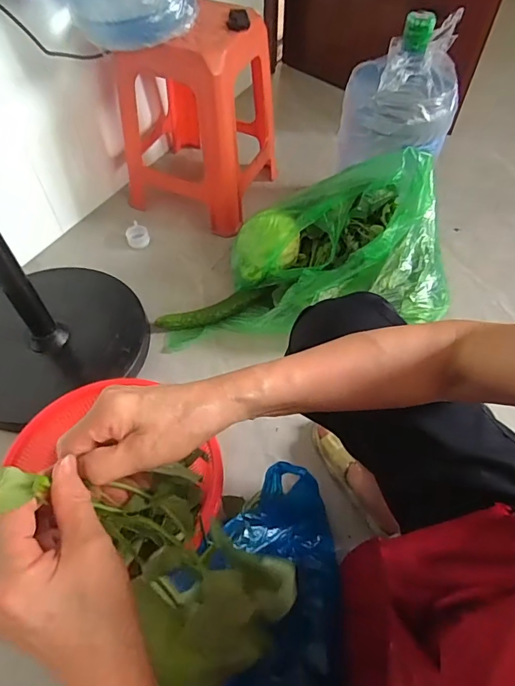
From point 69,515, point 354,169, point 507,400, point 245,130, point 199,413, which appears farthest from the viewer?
point 245,130

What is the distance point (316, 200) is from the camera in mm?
904

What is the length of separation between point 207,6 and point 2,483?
1086 mm

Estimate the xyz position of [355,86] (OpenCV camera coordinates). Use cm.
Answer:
(21.1, -55.3, 93.5)

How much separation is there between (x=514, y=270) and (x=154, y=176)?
985mm

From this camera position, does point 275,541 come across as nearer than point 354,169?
Yes

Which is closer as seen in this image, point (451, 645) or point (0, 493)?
point (0, 493)

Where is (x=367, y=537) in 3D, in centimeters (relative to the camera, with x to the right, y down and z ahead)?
(18.9, 33.5, 74.6)

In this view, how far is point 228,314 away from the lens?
0.99 metres

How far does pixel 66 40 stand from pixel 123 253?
451mm

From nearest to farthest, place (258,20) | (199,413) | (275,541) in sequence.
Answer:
1. (199,413)
2. (275,541)
3. (258,20)

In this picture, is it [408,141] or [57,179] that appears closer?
[408,141]

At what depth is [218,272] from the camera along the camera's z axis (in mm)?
1108

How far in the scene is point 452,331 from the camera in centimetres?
38.0

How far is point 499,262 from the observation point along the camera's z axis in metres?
1.17

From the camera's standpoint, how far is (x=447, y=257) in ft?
3.78

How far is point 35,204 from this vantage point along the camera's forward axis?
3.468 ft

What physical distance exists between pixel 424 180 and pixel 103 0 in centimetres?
69.4

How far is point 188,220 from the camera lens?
1.22 metres

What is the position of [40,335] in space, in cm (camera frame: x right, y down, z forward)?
(-44.4, -1.5, 89.1)

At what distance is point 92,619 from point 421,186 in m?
0.84

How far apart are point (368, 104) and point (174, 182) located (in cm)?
49.9

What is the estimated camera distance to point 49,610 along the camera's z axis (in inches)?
9.02
